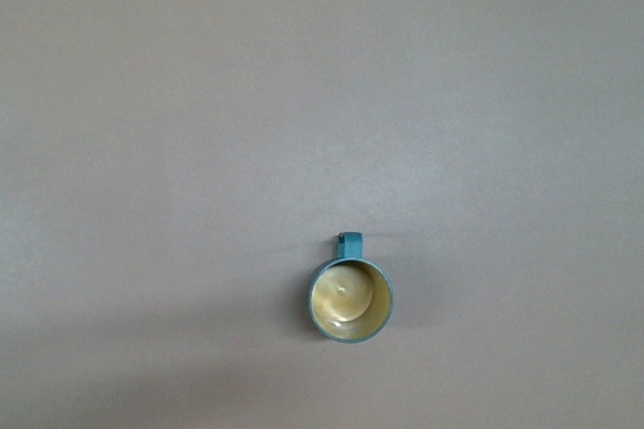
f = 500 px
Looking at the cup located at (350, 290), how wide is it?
about 9.0cm

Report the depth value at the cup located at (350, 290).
about 56.7cm

